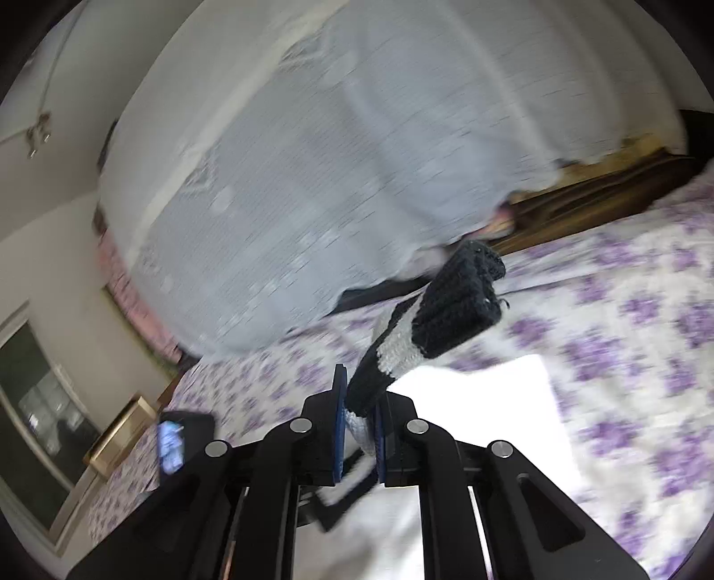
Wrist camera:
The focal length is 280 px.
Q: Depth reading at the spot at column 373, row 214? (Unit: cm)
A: 55.4
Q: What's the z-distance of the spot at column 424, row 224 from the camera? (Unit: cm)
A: 51.6
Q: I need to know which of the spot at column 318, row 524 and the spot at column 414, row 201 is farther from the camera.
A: spot at column 414, row 201
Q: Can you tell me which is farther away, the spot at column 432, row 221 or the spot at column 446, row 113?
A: spot at column 432, row 221
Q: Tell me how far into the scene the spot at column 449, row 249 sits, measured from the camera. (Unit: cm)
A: 54.3
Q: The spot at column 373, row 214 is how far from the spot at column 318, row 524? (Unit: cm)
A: 53.9
